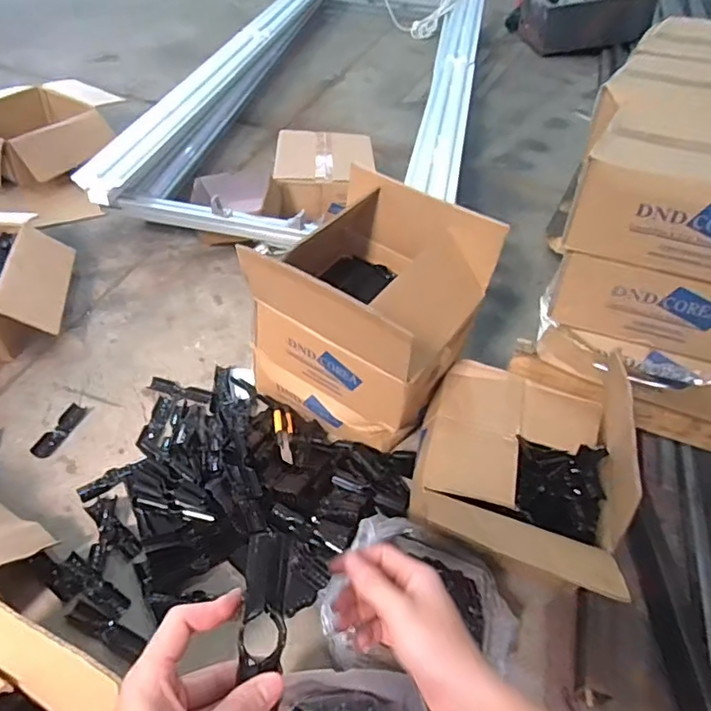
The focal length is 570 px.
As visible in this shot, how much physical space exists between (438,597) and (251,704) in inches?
6.43

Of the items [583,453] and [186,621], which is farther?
[583,453]

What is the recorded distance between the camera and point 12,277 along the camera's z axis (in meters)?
1.08

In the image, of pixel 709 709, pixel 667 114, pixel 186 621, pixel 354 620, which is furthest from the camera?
pixel 667 114

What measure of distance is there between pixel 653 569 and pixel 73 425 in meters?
1.02

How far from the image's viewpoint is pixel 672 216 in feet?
2.55

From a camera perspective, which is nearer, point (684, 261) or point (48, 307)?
point (684, 261)

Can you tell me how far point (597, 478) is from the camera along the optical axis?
3.086 ft

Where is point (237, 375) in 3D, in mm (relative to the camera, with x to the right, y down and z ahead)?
(-244, 41, 1158)

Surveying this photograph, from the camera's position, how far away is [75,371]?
114.2 centimetres

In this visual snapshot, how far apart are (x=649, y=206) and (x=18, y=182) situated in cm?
158.5

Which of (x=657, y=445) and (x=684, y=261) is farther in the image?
(x=657, y=445)

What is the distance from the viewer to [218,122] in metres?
1.90

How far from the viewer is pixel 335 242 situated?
110.9cm

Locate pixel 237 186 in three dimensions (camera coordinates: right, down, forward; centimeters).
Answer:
(-29.5, -41.9, 142.1)

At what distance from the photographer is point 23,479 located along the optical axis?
0.93 m

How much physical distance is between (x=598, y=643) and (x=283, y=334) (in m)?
0.68

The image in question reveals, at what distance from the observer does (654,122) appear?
1004 mm

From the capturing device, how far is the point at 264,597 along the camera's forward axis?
1.211 ft

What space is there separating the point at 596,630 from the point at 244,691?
715mm

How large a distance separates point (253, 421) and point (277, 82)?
179.6 cm

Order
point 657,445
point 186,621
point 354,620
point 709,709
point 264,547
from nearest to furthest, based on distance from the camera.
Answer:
point 186,621 → point 264,547 → point 354,620 → point 709,709 → point 657,445

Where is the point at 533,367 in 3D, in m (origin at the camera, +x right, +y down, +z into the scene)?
(0.323, 0.024, 1.070)
